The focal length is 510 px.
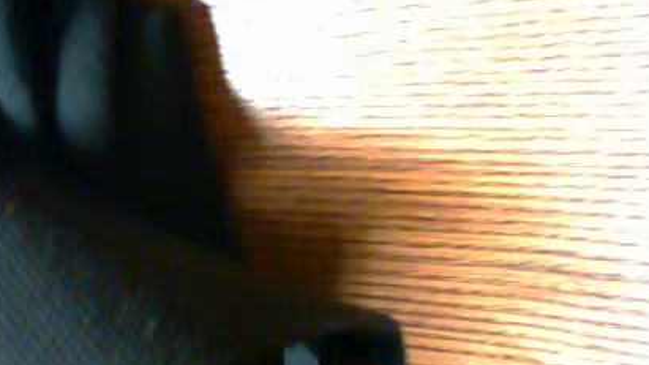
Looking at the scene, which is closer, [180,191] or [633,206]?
[633,206]

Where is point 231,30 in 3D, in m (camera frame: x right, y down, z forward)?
(-0.020, -0.032, 0.106)

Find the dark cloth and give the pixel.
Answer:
(0,184)

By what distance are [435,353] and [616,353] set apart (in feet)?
0.11

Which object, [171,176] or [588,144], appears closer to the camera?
[588,144]

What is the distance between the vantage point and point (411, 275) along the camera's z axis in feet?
0.36

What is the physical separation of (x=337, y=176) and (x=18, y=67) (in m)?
0.07

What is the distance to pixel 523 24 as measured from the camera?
0.09 meters

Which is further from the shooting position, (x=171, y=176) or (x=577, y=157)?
(x=171, y=176)

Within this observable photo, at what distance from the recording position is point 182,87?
111mm

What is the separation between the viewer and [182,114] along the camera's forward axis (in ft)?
0.36

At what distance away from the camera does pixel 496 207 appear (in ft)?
0.32

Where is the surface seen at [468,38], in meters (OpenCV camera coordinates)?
(0.025, -0.025, 0.089)

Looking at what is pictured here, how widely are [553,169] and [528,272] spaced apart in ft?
0.07

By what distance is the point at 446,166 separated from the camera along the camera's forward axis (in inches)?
3.89

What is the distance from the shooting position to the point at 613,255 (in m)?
0.09

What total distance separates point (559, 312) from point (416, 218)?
1.26 inches

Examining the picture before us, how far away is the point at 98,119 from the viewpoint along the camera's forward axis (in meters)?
0.10
